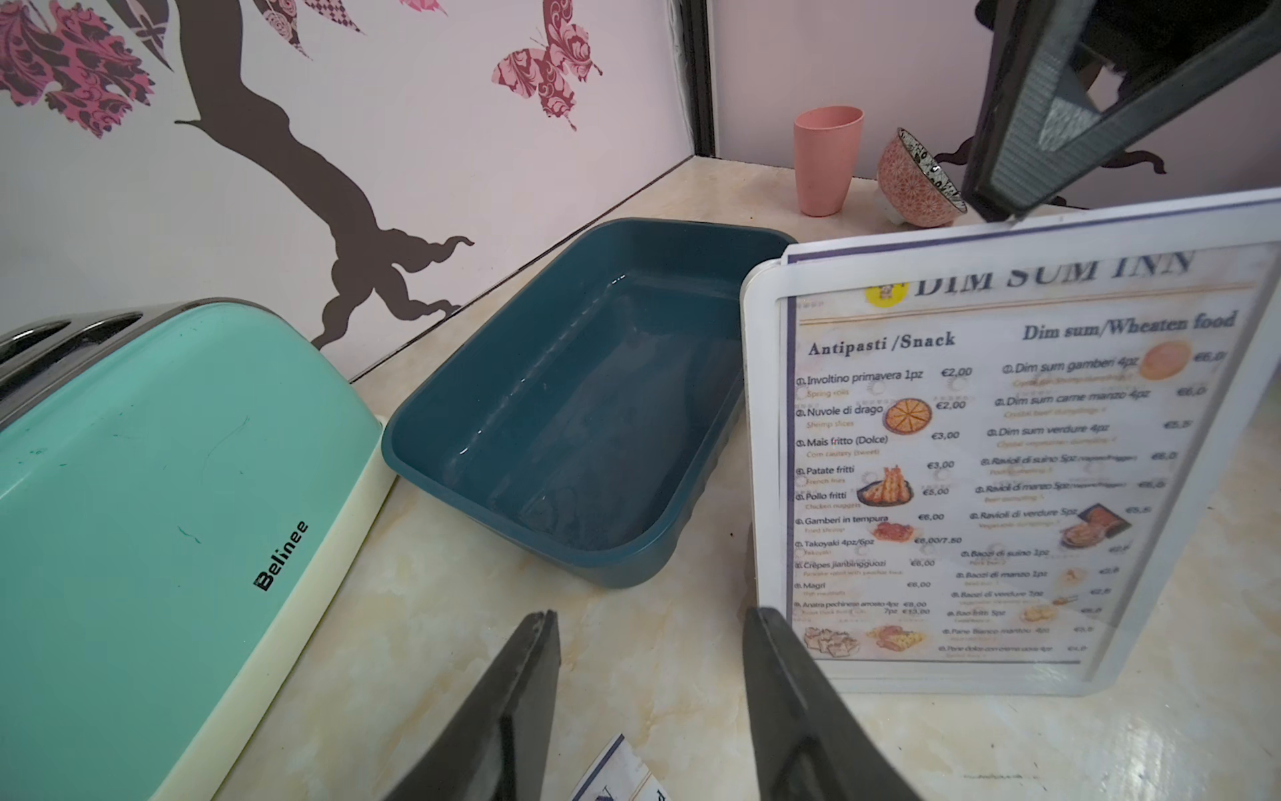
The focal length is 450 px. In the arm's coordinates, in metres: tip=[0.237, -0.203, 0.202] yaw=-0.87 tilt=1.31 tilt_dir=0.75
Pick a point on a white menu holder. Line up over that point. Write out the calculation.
White menu holder: pixel (1007, 385)
Spot straight below the gripper: (720, 796)
Error right in the picture ≈ 0.122 m
Error up in the picture ≈ 0.076 m
Picture right, in the arm's axes = (cos(yaw), sin(yaw)) = (cos(-0.87), sin(-0.87)) = (0.645, -0.764)
Picture up, in the arm's axes = (-sin(yaw), cos(yaw)) = (0.764, 0.645)
Move = error right · picture right + error up · picture up = 0.122 · (0.645, -0.764) + 0.076 · (0.764, 0.645) = (0.137, -0.044) m
Target = tip + move = (0.237, -0.203) + (0.137, -0.044) = (0.374, -0.247) m
Distance to move = √(0.137² + (-0.044)²) = 0.144 m
Already lined up (within 0.02 m)? 0.144 ≥ 0.02, so no
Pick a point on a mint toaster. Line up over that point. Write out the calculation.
Mint toaster: pixel (197, 476)
Spot straight below the gripper: (720, 796)
Error right in the picture ≈ -0.270 m
Error up in the picture ≈ 0.119 m
Picture right, in the arm's axes = (cos(yaw), sin(yaw)) = (cos(-0.87), sin(-0.87)) = (0.645, -0.764)
Picture up, in the arm's axes = (-sin(yaw), cos(yaw)) = (0.764, 0.645)
Move = error right · picture right + error up · picture up = -0.270 · (0.645, -0.764) + 0.119 · (0.764, 0.645) = (-0.083, 0.283) m
Target = tip + move = (0.237, -0.203) + (-0.083, 0.283) = (0.154, 0.080) m
Distance to move = √((-0.083)² + 0.283²) = 0.295 m
Already lined up (within 0.02 m)? 0.295 ≥ 0.02, so no
